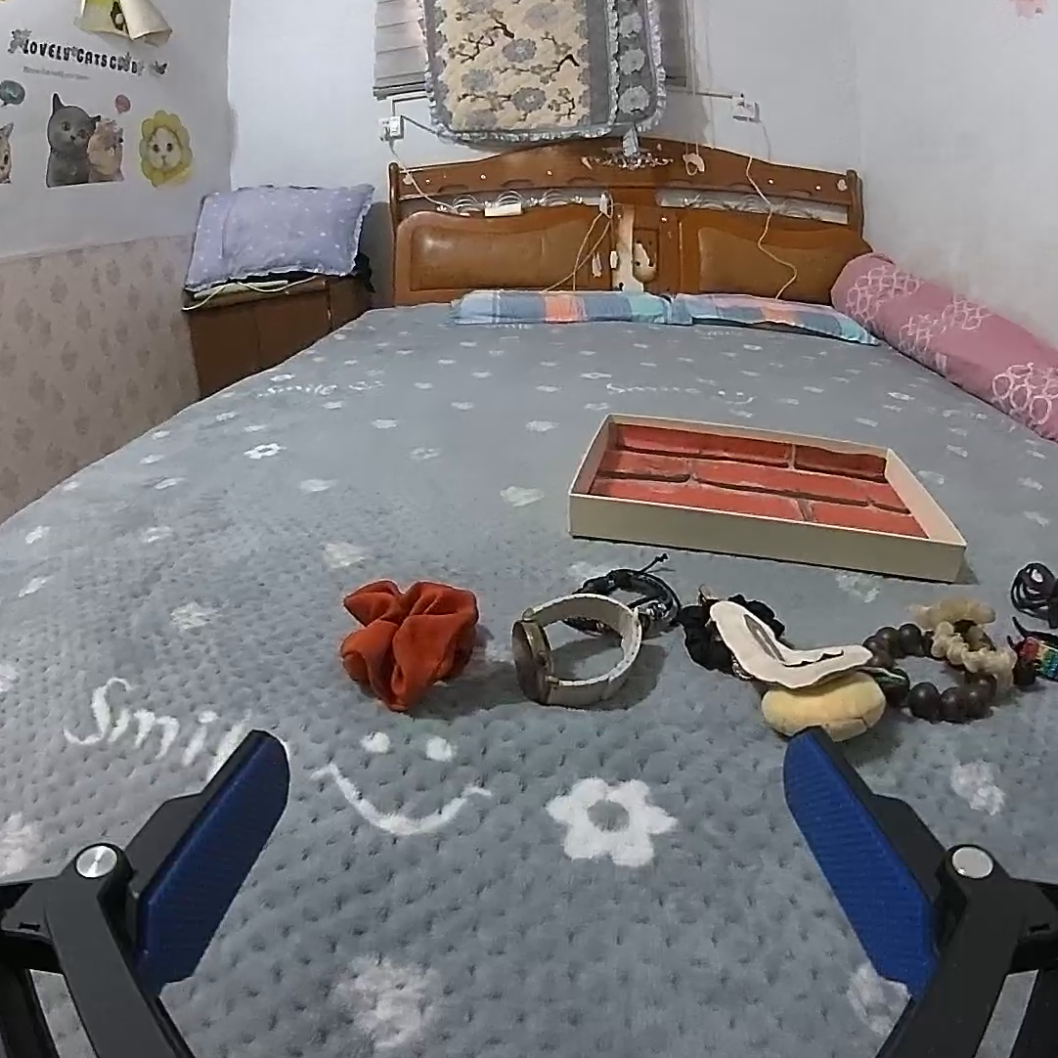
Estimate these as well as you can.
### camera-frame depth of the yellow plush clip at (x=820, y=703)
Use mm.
248

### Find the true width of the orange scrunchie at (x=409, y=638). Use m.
0.070

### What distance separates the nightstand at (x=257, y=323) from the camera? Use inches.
71.5

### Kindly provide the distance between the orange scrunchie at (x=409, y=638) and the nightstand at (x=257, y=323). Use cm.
197.2

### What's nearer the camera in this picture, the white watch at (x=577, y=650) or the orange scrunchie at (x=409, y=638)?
orange scrunchie

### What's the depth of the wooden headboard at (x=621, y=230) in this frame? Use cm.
186.1

